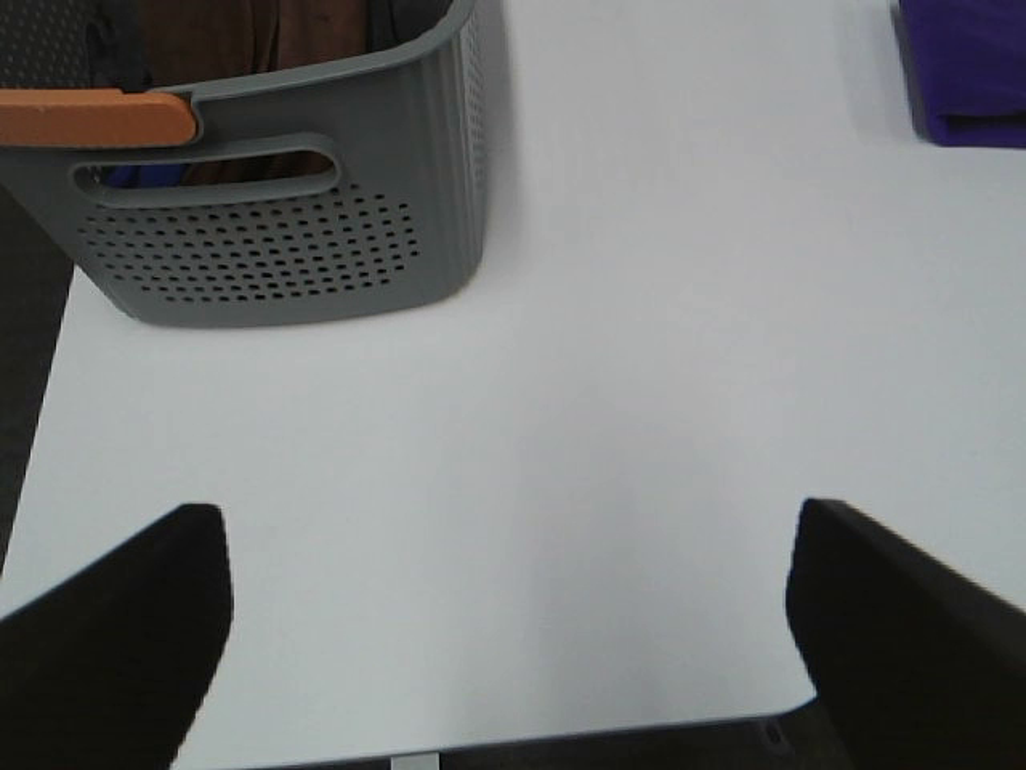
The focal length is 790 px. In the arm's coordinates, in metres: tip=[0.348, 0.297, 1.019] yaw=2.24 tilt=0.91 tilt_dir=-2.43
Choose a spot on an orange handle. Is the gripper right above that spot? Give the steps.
Orange handle: pixel (55, 116)
Where the gripper would land: (533, 742)
Gap right in the image ≈ -0.181 m
Gap up in the image ≈ 0.206 m
Image right, in the arm's axes = (cos(yaw), sin(yaw)) = (cos(2.24), sin(2.24)) = (-0.620, 0.784)
Image up, in the arm's axes = (-sin(yaw), cos(yaw)) = (-0.784, -0.620)
Move = gap right × image right + gap up × image up = -0.181 × (-0.620, 0.784) + 0.206 × (-0.784, -0.620) = (-0.049, -0.270) m
New position = tip + move = (0.348, 0.297) + (-0.049, -0.270) = (0.299, 0.027) m
Length of the move = √((-0.049)² + (-0.270)²) = 0.274 m
Lined up (within 0.02 m)? 0.274 ≥ 0.02, so no
